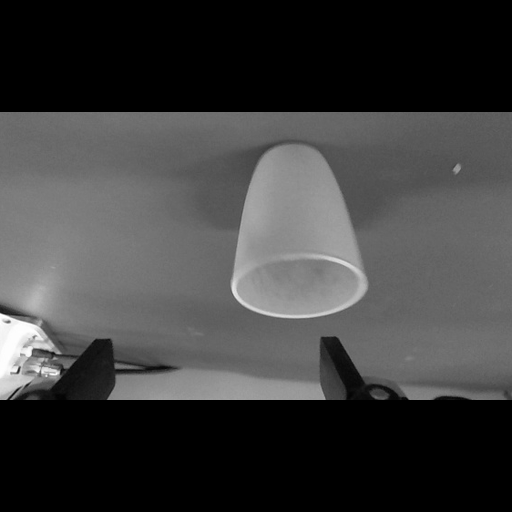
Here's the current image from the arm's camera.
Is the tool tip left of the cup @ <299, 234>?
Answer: Yes.
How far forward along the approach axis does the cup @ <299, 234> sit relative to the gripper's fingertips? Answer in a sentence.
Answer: The approach depth from the fingertips to the cup @ <299, 234> is about 2.0 centimeters.
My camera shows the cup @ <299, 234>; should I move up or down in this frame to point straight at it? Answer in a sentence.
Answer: As shown by the wrist cam, the gripper reaches the cup @ <299, 234> in aim by moving up.
